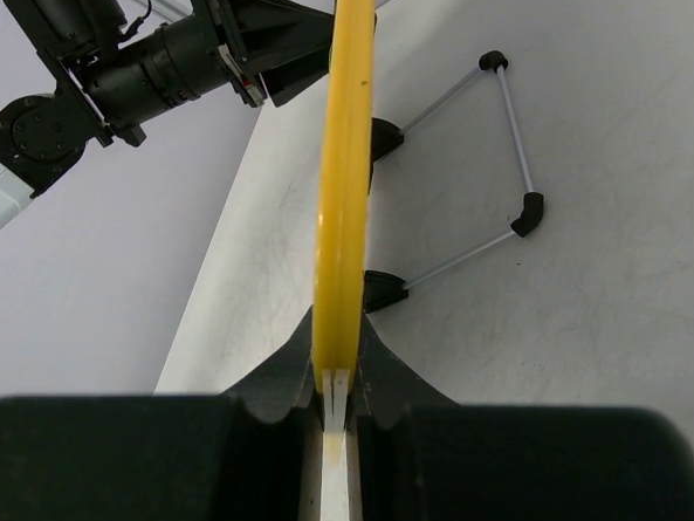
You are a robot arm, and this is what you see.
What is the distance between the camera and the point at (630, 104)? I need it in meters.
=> The camera sees the point at (630, 104) at a depth of 0.236 meters.
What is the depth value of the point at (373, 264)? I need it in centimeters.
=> Relative to the camera, the point at (373, 264) sits at a depth of 37.1 centimeters.
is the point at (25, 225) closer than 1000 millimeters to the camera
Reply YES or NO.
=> YES
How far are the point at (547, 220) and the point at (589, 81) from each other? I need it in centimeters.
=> distance from the point at (547, 220) to the point at (589, 81) is roughly 8.6 centimeters
